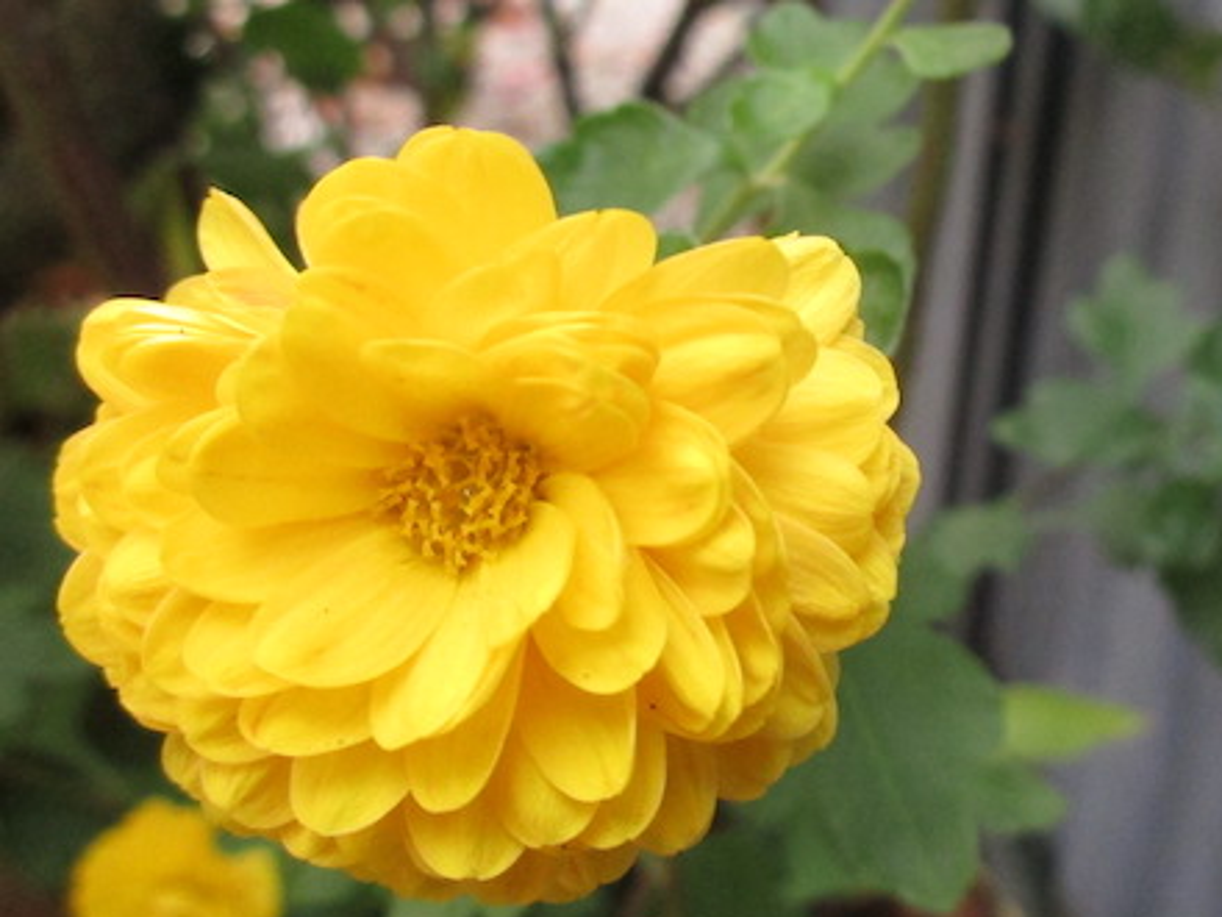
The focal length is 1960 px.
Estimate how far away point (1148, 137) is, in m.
0.36
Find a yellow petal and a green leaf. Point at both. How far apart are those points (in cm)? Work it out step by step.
Yellow petal: at (351, 612), depth ≈ 17.3 cm
Green leaf: at (892, 776), depth ≈ 20.4 cm
Difference in the image plane ≈ 5.1 cm
Depth difference = 20.4 − 17.3 = 3.1 cm
Straight-line distance = √(difference in the image plane² + depth difference²) = √(5.1² + 3.1²) = 6.0 cm
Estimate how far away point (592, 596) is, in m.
0.17
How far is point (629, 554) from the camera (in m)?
0.17
